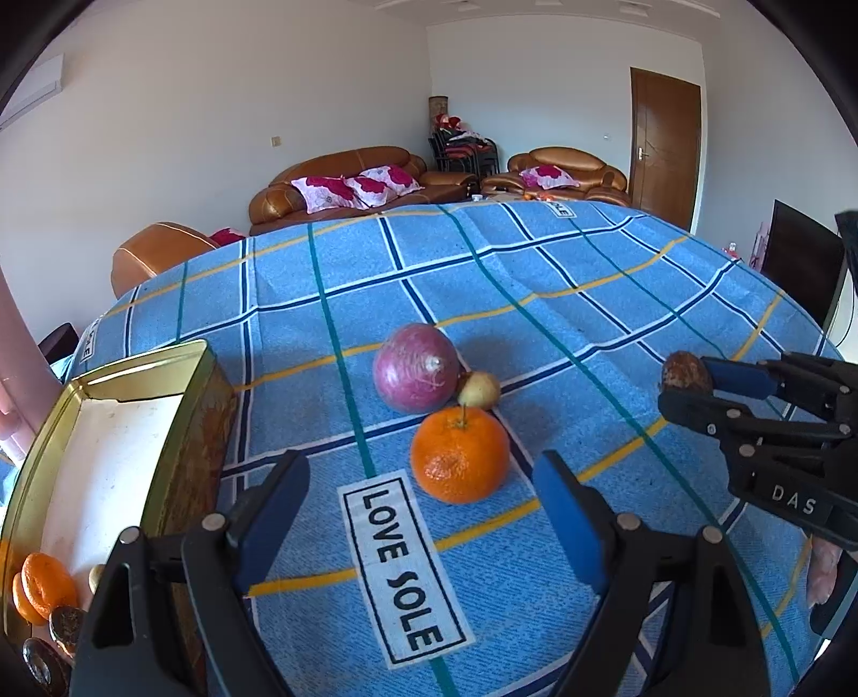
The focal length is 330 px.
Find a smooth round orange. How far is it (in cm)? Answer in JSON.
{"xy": [460, 449], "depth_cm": 13.4}
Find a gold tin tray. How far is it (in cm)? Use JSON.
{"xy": [183, 487], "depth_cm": 12.4}
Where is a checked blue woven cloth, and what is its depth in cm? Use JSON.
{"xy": [576, 308], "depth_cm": 26.5}
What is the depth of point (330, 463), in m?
0.171
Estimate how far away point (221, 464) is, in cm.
17.0
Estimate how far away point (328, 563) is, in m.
0.126
